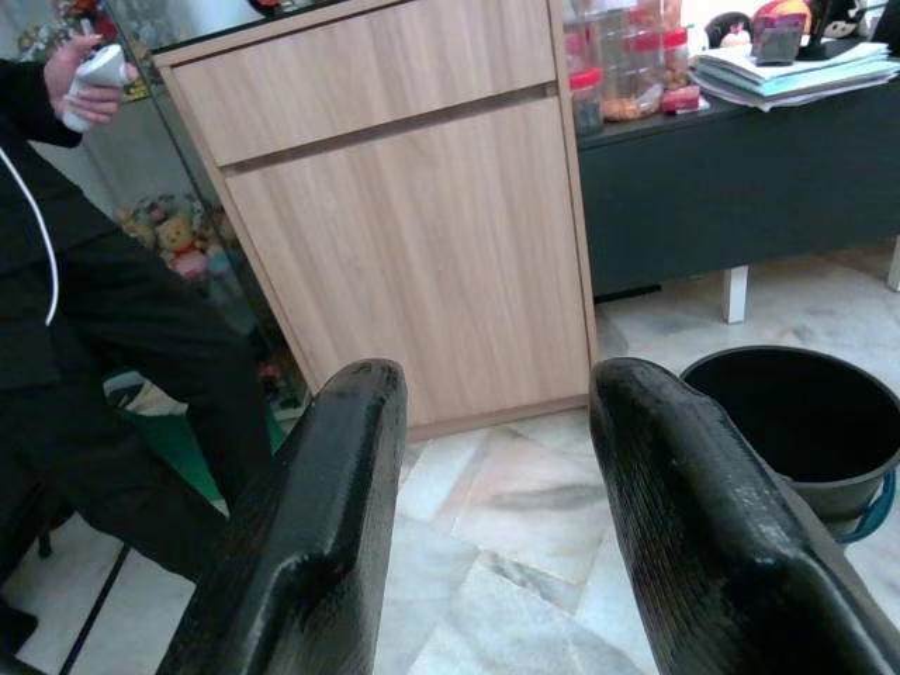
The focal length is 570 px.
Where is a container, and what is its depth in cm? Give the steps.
Position in the image: (582, 83)
Endpoints: (586, 71), (586, 134)
Size in the image = 134 - 71 = 63 px
Real size ~ 10.7 cm
Depth = focal length * real size / size in the image = 570 * 10.7 / 63 = 96.8 cm
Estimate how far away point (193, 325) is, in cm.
82.9
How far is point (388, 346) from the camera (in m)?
1.06
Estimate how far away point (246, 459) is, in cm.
91.2
